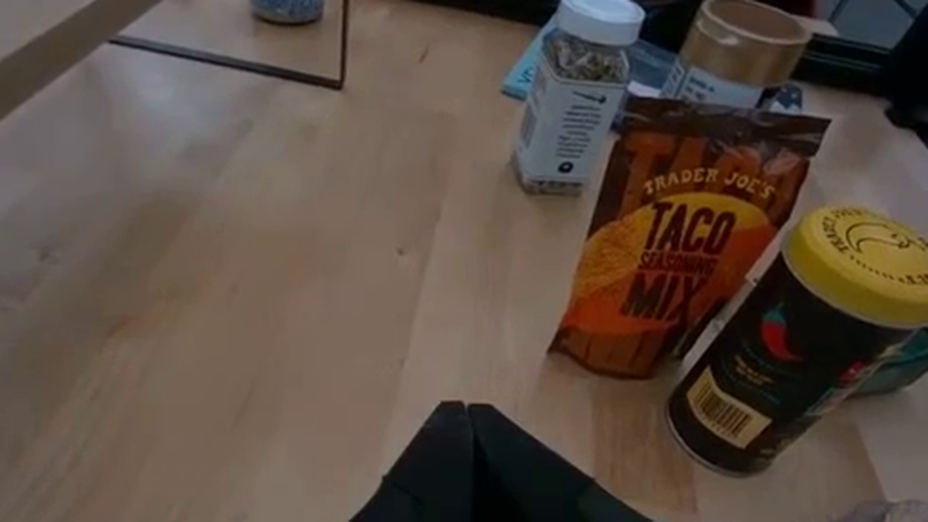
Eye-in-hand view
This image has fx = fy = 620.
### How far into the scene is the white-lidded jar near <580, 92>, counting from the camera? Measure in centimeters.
33.3 centimeters.

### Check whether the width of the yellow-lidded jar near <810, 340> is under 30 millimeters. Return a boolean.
False

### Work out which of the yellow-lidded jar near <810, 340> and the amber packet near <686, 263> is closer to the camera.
The yellow-lidded jar.

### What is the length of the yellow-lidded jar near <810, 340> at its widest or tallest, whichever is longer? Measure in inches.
4.5 inches.

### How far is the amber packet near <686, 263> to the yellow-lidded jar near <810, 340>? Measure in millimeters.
57 millimeters.

